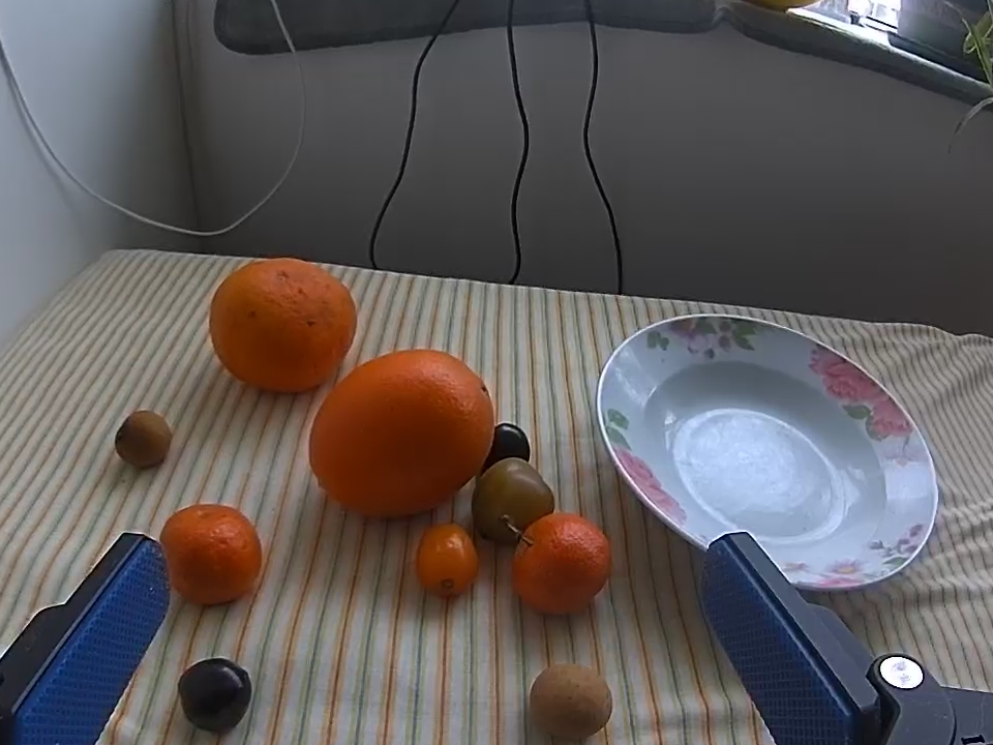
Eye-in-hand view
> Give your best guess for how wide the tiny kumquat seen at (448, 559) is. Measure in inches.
I'd put it at 0.9 inches.
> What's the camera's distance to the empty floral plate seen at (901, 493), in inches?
It's about 9.4 inches away.
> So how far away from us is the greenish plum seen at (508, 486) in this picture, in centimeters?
The camera is 24.5 centimeters from the greenish plum seen at (508, 486).
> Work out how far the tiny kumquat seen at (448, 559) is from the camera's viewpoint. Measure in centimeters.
That's 22.5 centimeters.
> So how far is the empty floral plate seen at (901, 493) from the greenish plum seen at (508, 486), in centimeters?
Straight line: 19.4 centimeters.
